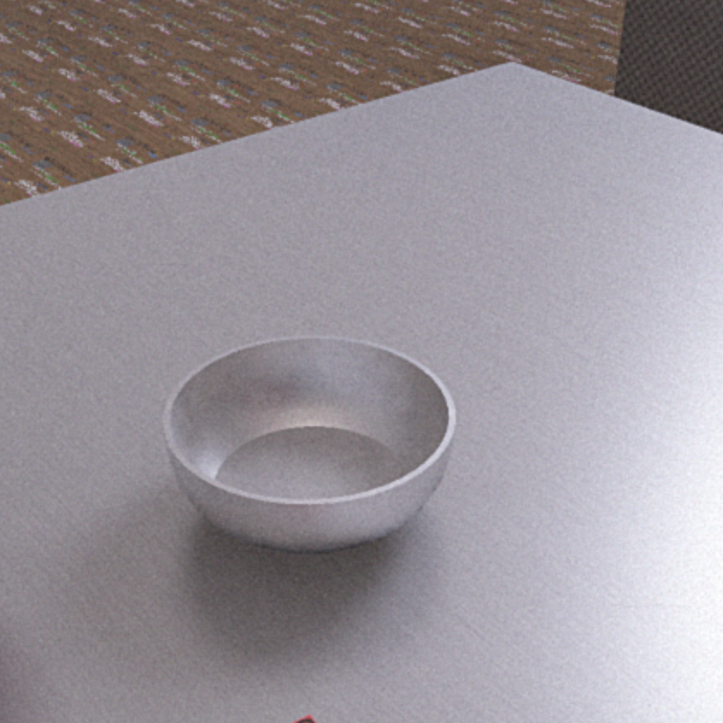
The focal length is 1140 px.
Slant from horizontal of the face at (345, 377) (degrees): 74°
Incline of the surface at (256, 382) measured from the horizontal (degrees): 74°
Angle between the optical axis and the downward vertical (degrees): 57°
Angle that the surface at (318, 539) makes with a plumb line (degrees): 19°
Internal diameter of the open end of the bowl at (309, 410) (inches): 4in
